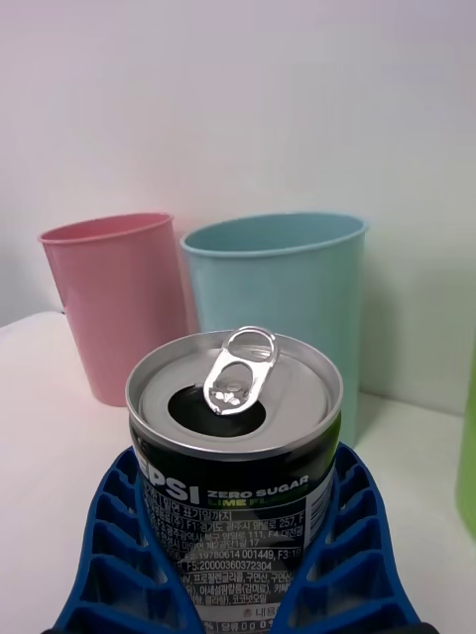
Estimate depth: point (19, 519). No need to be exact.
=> 36cm.
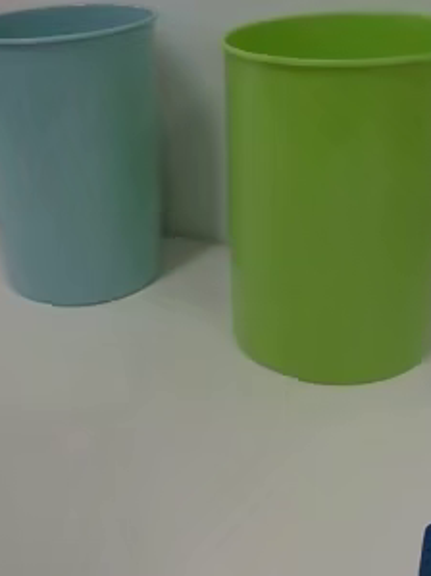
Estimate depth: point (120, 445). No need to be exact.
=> 48cm.
